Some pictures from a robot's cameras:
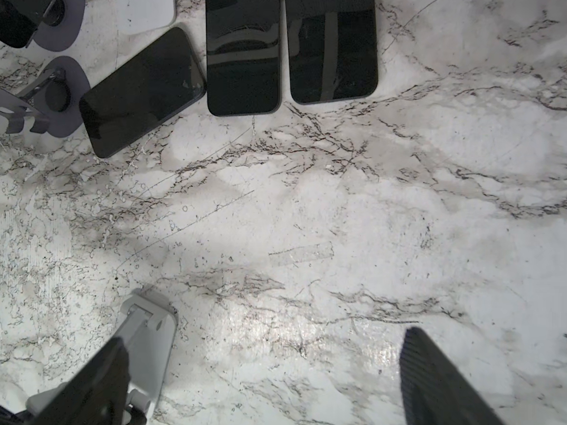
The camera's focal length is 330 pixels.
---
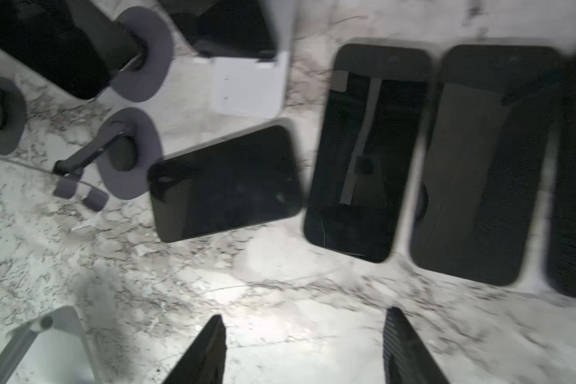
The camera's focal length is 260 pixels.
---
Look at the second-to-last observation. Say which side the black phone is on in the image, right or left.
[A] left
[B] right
[A]
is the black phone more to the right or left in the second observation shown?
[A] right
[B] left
[A]
